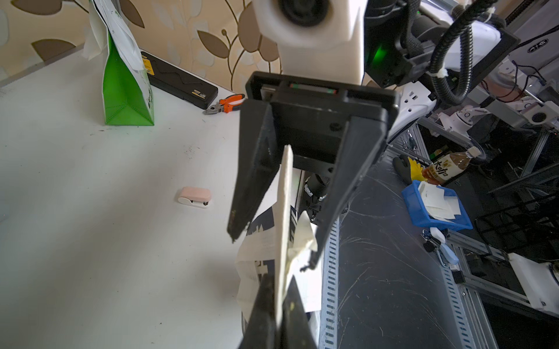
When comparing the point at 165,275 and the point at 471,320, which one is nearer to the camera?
the point at 165,275

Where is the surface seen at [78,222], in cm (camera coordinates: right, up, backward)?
(-34.9, -8.0, -33.9)

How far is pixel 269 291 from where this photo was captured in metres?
0.078

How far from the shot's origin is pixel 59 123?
0.418 m

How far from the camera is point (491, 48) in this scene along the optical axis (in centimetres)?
29.5

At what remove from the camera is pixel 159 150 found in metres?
0.462

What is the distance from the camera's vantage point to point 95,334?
0.279 meters

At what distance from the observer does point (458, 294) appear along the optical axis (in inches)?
20.53

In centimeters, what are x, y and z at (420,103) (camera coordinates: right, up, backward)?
(27.9, 13.0, -38.2)

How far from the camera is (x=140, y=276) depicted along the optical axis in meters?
0.329

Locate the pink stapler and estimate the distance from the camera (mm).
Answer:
(195, 198), 416 mm

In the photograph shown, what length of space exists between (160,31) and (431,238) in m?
1.048

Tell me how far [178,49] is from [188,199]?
0.550m

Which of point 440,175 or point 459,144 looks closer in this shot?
point 440,175

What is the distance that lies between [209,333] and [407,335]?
41.0 centimetres

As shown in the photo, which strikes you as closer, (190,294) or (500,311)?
(190,294)

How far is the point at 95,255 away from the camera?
0.324m

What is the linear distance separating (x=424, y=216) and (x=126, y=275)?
725 millimetres
